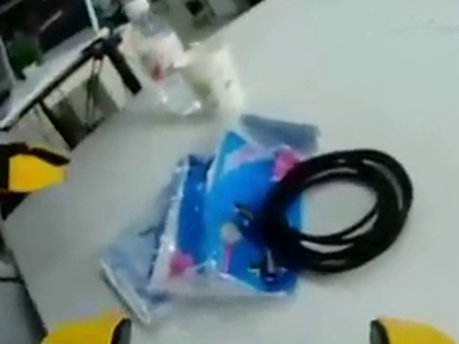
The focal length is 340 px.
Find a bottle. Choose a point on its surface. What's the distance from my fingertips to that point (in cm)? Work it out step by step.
Where the fingertips would meet: at (268, 298), depth ≈ 12.8 cm
Bottle: at (159, 45), depth ≈ 41.2 cm
Forward = object depth - fingertip depth = 41.2 - 12.8 = 28.4 cm
Right of the fingertips ≈ -11.6 cm
Down from the fingertips ≈ -20.3 cm
Straight-line distance = sqrt(forward^2 + right^2 + down^2) = sqrt(28.4^2 + (-11.6)^2 + (-20.3)^2) = 36.8 cm
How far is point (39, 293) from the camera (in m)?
0.30
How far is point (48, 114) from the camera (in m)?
1.46
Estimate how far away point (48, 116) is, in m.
1.46
